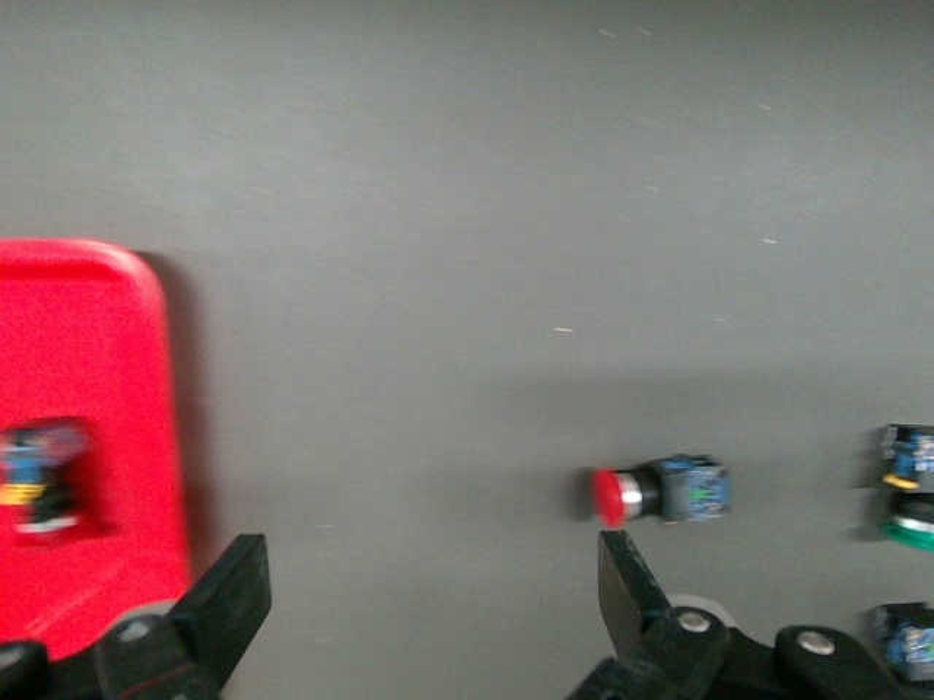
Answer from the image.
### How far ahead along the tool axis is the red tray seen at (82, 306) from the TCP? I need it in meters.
About 0.202 meters, forward only.

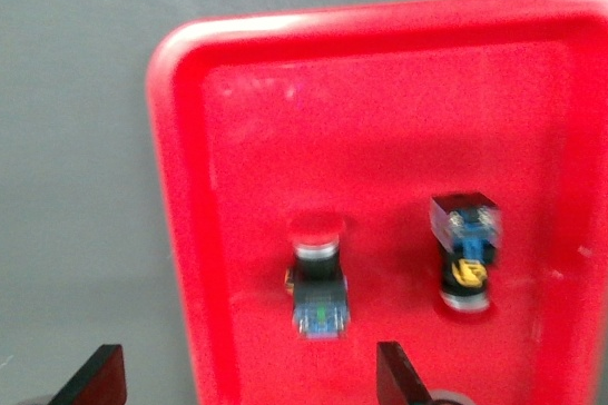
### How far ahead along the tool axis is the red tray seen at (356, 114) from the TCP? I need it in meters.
About 0.115 meters, forward only.

